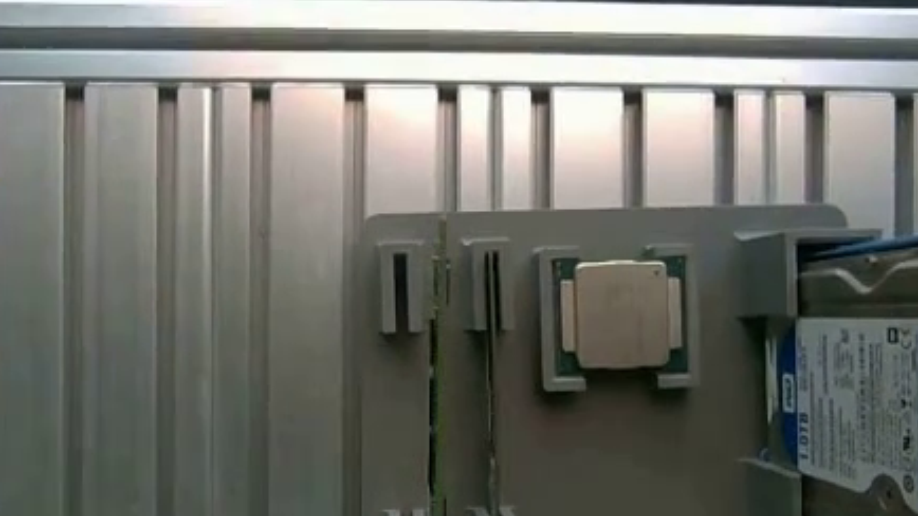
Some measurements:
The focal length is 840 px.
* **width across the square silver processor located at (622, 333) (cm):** 4
